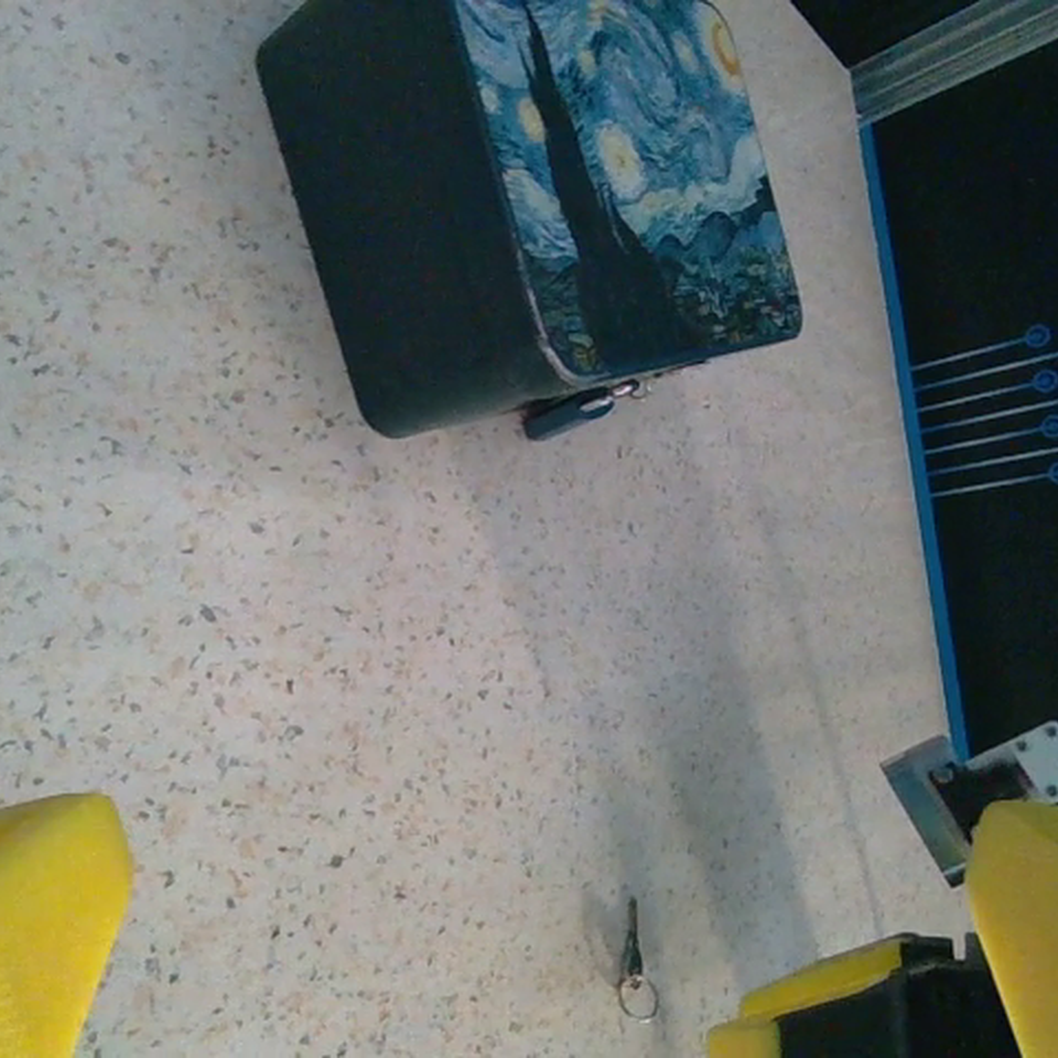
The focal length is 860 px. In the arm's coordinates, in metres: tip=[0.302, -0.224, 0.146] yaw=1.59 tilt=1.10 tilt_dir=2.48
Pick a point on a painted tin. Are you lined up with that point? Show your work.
Painted tin: pixel (556, 199)
Where the gripper would land, going straight down: (45, 812)
Offset right in the image ≈ 0.070 m
Offset up in the image ≈ 0.152 m
Image right, in the arm's axes = (cos(yaw), sin(yaw)) = (cos(1.59), sin(1.59)) = (-0.019, 1.000)
Image up, in the arm's axes = (-sin(yaw), cos(yaw)) = (-1.000, -0.019)
Move = offset right × image right + offset up × image up = 0.070 × (-0.019, 1.000) + 0.152 × (-1.000, -0.019) = (-0.153, 0.067) m
New position = tip + move = (0.302, -0.224) + (-0.153, 0.067) = (0.149, -0.157) m
Distance to move = √((-0.153)² + 0.067²) = 0.167 m
Lined up (within 0.02 m)? 0.167 ≥ 0.02, so no
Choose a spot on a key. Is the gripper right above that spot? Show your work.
Key: pixel (633, 957)
Where the gripper would land, going straight down: (45, 812)
Offset right in the image ≈ 0.208 m
Offset up in the image ≈ -0.053 m
Image right, in the arm's axes = (cos(yaw), sin(yaw)) = (cos(1.59), sin(1.59)) = (-0.019, 1.000)
Image up, in the arm's axes = (-sin(yaw), cos(yaw)) = (-1.000, -0.019)
Move = offset right × image right + offset up × image up = 0.208 × (-0.019, 1.000) + (-0.053) × (-1.000, -0.019) = (0.049, 0.209) m
New position = tip + move = (0.302, -0.224) + (0.049, 0.209) = (0.351, -0.015) m
Distance to move = √(0.049² + 0.209²) = 0.215 m
Lined up (within 0.02 m)? 0.215 ≥ 0.02, so no
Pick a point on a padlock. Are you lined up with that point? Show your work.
Padlock: pixel (578, 411)
Where the gripper would land, going straight down: (45, 812)
Offset right in the image ≈ 0.143 m
Offset up in the image ≈ 0.131 m
Image right, in the arm's axes = (cos(yaw), sin(yaw)) = (cos(1.59), sin(1.59)) = (-0.019, 1.000)
Image up, in the arm's axes = (-sin(yaw), cos(yaw)) = (-1.000, -0.019)
Move = offset right × image right + offset up × image up = 0.143 × (-0.019, 1.000) + 0.131 × (-1.000, -0.019) = (-0.134, 0.141) m
New position = tip + move = (0.302, -0.224) + (-0.134, 0.141) = (0.168, -0.083) m
Distance to move = √((-0.134)² + 0.141²) = 0.195 m
Lined up (within 0.02 m)? 0.195 ≥ 0.02, so no
